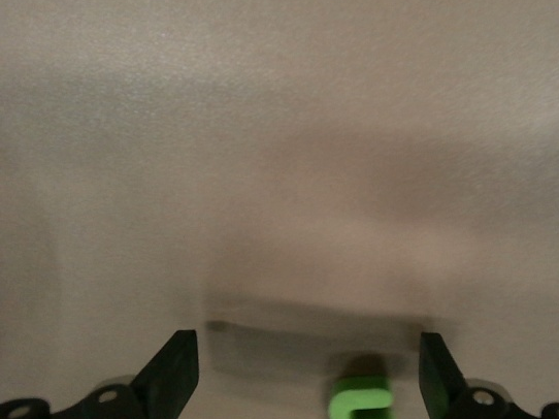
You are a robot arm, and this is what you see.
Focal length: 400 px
Which direction along each gripper axis, and how far, to get the fingertips on the small green letter?
right by 0.8 inches, then down by 0.7 inches, then back by 0.4 inches
